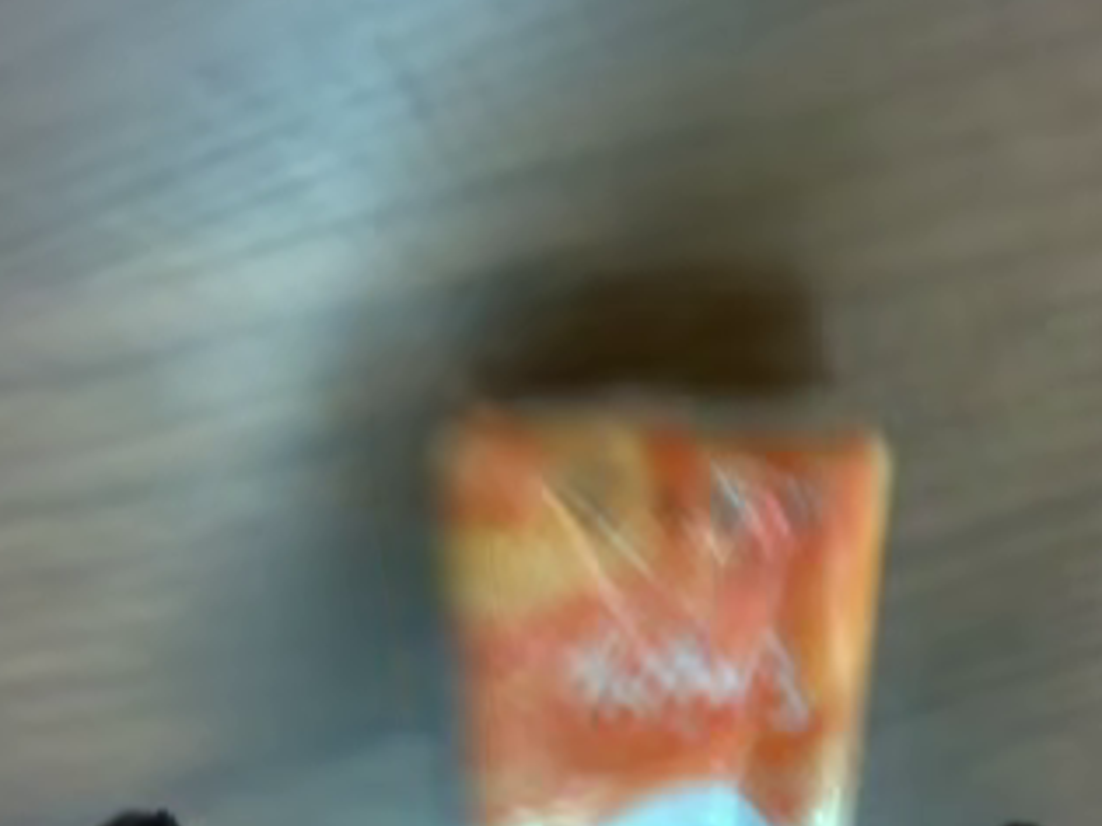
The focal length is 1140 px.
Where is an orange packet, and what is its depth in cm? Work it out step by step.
Position in the image: (662, 547)
Edges: (467, 687), (862, 687)
Apparent size = 862 − 467 = 395 px
True size ≈ 4.9 cm
Distance = focal length × true size ÷ apparent size = 1140 × 4.9 ÷ 395 = 14.1 cm
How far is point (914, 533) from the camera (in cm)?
16.9
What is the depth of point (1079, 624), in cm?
17.4
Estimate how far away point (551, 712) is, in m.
0.137
